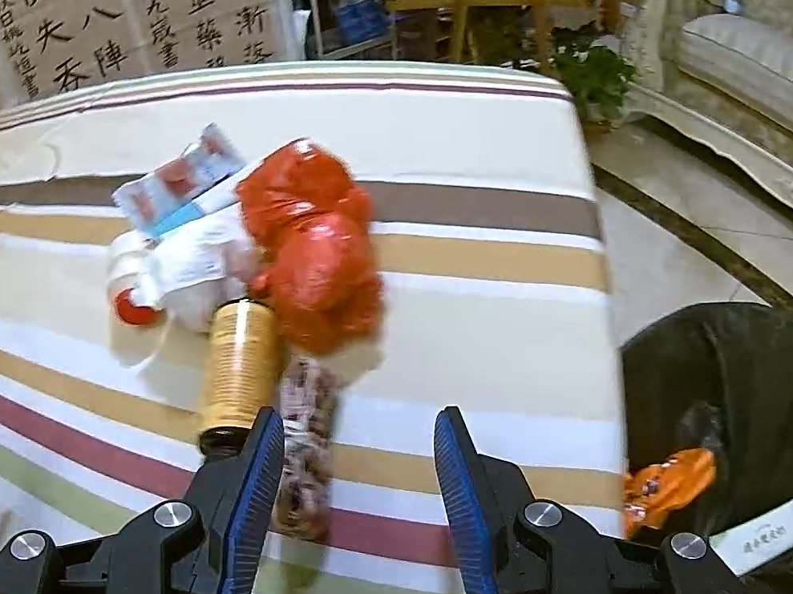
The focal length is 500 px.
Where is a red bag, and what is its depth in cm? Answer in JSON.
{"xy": [314, 239], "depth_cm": 17.2}
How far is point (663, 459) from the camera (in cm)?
25.3
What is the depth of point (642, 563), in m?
0.068
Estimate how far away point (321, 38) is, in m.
1.291
